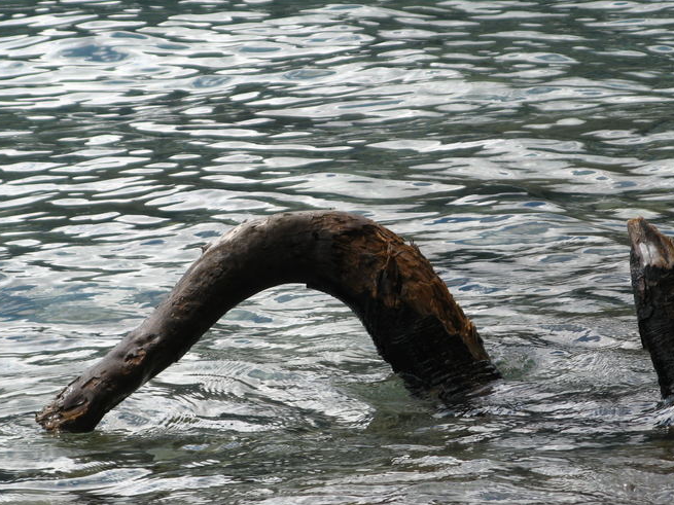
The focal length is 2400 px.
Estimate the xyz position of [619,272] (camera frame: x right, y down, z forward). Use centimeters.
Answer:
(150, 10, 1275)

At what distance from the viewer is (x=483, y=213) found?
15266 millimetres

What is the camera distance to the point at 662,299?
8473 mm

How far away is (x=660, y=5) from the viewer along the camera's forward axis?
28204 mm

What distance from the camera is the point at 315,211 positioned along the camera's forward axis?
908 cm

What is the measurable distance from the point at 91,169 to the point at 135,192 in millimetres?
1371

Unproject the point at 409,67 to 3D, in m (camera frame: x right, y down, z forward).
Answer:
(0.71, -1.83, 23.72)

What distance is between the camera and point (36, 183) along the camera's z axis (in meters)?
17.7

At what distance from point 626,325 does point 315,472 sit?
3.54 metres

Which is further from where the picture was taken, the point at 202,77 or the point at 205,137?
the point at 202,77

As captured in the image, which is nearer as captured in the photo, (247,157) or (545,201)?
(545,201)

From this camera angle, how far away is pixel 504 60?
23.9 meters

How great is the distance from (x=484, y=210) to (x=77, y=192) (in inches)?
129

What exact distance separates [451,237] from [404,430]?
588 centimetres

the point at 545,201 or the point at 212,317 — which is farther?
the point at 545,201

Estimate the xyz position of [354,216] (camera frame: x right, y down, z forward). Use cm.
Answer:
(7, -14, 908)

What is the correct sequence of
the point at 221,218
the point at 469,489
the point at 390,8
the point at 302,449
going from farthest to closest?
the point at 390,8, the point at 221,218, the point at 302,449, the point at 469,489

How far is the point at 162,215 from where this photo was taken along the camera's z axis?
16.0 metres

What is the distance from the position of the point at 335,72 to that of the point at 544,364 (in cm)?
1425

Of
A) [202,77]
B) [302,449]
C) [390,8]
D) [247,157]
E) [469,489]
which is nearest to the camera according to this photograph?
[469,489]

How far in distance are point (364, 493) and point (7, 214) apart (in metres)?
9.65

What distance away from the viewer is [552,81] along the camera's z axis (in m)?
22.1

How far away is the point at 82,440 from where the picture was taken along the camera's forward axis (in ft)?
28.5
